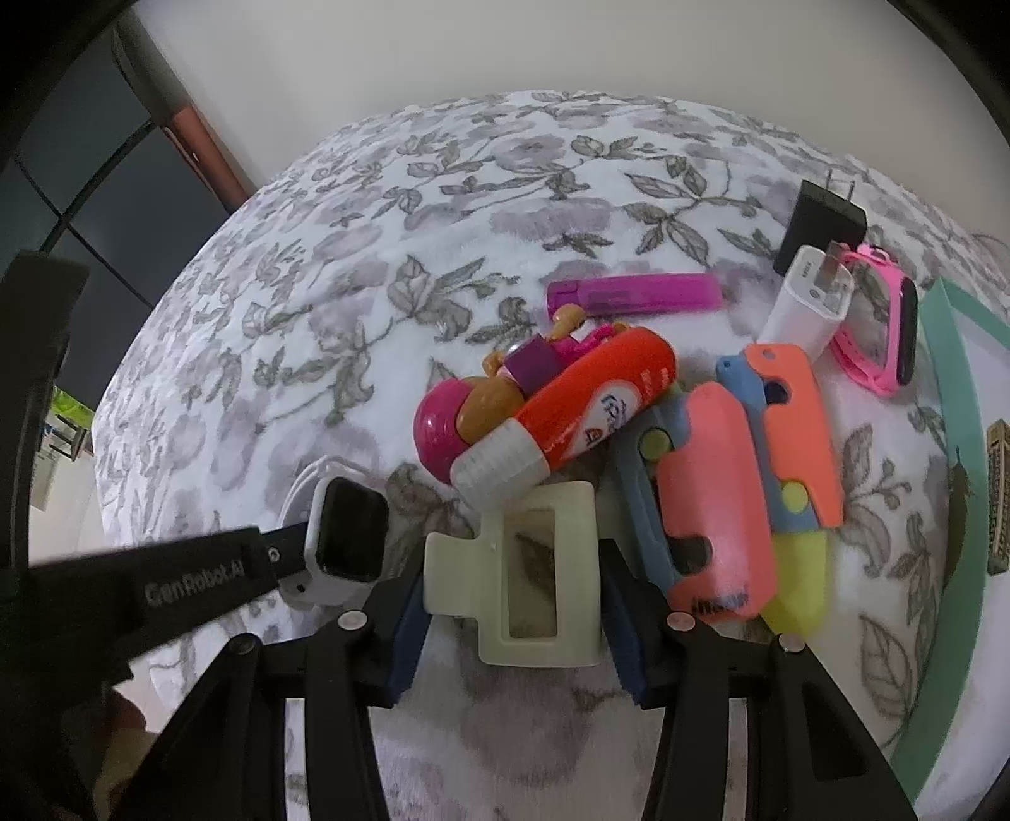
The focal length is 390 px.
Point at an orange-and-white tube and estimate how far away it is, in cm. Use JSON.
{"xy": [625, 374], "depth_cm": 10.8}
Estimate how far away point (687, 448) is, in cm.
10.9
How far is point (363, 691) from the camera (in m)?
0.06
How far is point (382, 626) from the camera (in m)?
0.08
